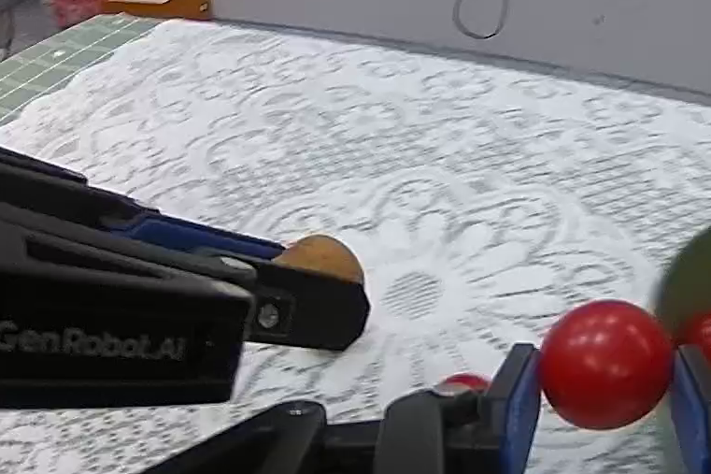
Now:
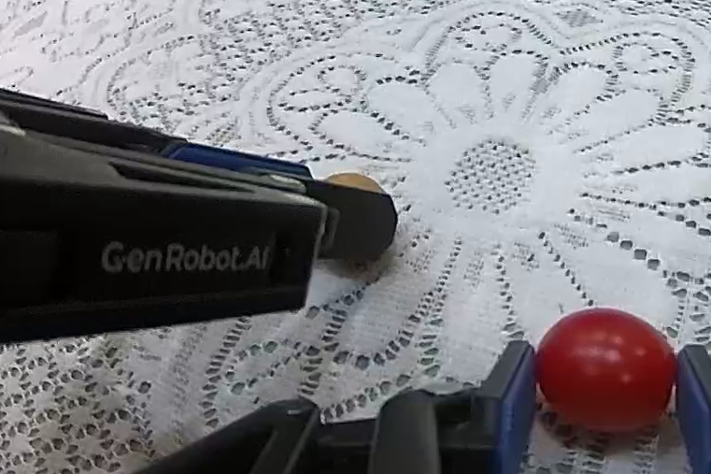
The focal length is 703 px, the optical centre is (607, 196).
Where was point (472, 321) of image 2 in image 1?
[396, 381]
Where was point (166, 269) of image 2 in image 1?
on the gripper
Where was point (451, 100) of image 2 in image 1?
[390, 244]
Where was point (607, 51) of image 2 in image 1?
[498, 212]
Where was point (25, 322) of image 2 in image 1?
on the gripper
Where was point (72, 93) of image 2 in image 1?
hidden
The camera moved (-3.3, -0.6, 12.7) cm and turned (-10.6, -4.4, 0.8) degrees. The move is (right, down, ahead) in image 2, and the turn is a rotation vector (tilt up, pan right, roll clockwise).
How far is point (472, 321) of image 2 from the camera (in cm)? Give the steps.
In image 1: (396, 381)
Lens distortion: too large to triangulate
Depth by eye ≈ 18.4 cm
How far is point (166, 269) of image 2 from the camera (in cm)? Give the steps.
In image 1: it moves with the camera, so can't triangulate
Depth by eye ≈ 7.9 cm
